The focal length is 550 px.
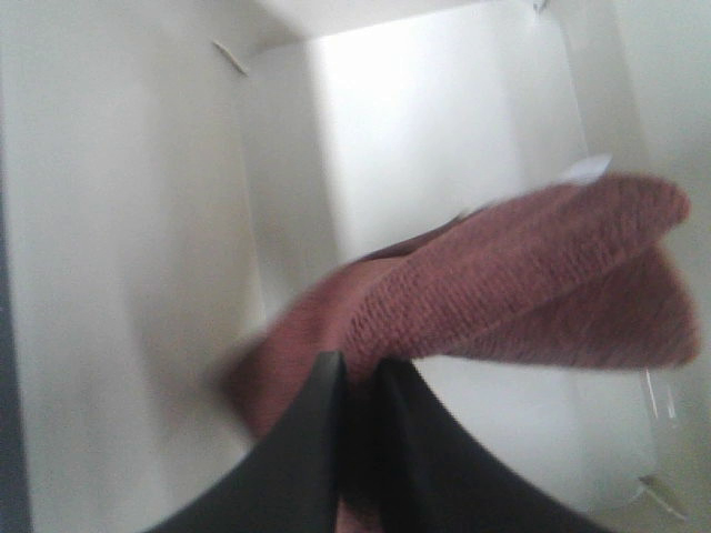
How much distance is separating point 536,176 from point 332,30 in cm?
16.5

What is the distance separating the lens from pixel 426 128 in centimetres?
36.4

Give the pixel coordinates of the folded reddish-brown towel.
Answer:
[522,283]

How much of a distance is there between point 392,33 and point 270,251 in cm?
16.7

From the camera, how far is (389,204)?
1.188 feet

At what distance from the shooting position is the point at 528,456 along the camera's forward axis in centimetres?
34.0

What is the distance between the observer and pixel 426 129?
1.194 feet

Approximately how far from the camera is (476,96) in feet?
1.187

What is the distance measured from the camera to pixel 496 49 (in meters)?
0.363

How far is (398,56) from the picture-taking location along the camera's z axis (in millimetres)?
371

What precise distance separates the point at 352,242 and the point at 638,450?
0.695ft

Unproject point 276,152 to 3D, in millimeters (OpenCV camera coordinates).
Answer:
(-54, -64, 377)

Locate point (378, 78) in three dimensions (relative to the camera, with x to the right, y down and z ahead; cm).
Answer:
(1.5, -11.3, 37.2)

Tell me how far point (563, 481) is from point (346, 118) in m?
0.264

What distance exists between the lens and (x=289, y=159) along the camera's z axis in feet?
1.231
